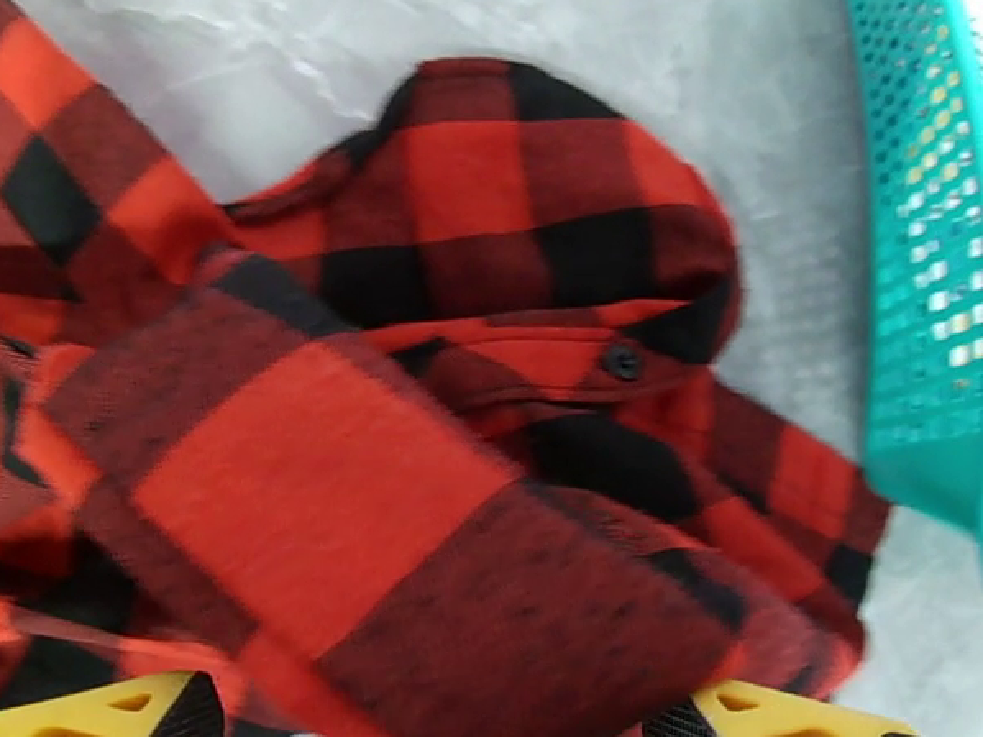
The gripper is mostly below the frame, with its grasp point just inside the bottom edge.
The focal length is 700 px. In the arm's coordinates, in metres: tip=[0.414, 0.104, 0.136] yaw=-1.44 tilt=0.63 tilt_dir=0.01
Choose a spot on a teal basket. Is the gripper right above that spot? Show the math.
Teal basket: pixel (965, 430)
Going straight down, the gripper lands at: (403, 579)
Gap right in the image ≈ 0.159 m
Gap up in the image ≈ 0.039 m
Image right, in the arm's axes = (cos(yaw), sin(yaw)) = (cos(-1.44), sin(-1.44)) = (0.130, -0.991)
Image up, in the arm's axes = (-sin(yaw), cos(yaw)) = (0.991, 0.130)
Move = gap right × image right + gap up × image up = 0.159 × (0.130, -0.991) + 0.039 × (0.991, 0.130) = (0.059, -0.152) m
Goal = tip + move = (0.414, 0.104) + (0.059, -0.152) = (0.473, -0.048) m
Length of the move = √(0.059² + (-0.152)²) = 0.163 m
Lined up (within 0.02 m)? 0.163 ≥ 0.02, so no
